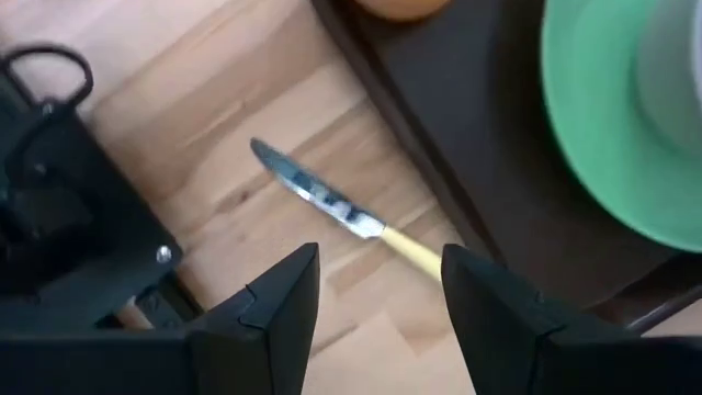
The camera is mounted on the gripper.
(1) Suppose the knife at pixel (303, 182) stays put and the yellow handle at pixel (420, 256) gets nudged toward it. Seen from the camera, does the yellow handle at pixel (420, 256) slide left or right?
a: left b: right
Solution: a
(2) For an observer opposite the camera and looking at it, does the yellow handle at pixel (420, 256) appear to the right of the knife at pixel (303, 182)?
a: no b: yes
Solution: a
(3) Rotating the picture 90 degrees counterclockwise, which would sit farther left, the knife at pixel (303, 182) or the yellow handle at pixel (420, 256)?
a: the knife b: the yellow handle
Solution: a
